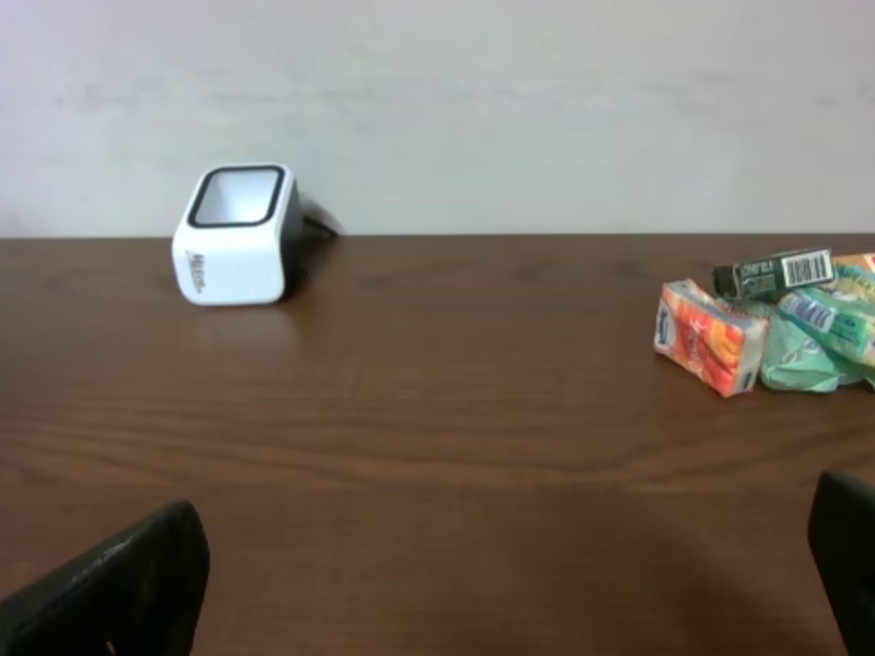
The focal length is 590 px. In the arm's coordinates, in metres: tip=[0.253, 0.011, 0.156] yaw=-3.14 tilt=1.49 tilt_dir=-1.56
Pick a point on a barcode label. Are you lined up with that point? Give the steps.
Barcode label: at (808, 266)
Spot straight below the gripper: below the image
Gap right in the image: about 0.203 m
Gap up in the image: about 0.291 m
Image right, in the arm's axes = (cos(yaw), sin(yaw)) = (cos(-3.14), sin(-3.14)) = (-1.000, -0.002)
Image up, in the arm's axes = (-sin(yaw), cos(yaw)) = (0.002, -1.000)
Move = gap right * image right + gap up * image up = 0.203 * (-1.000, -0.002) + 0.291 * (0.002, -1.000) = (-0.202, -0.291) m
Target = tip + move = (0.253, 0.011) + (-0.202, -0.291) = (0.051, -0.280) m
Length of the move = sqrt((-0.202)^2 + (-0.291)^2) = 0.354 m
Lined up (within 0.02 m)? 0.354 >= 0.02, so no
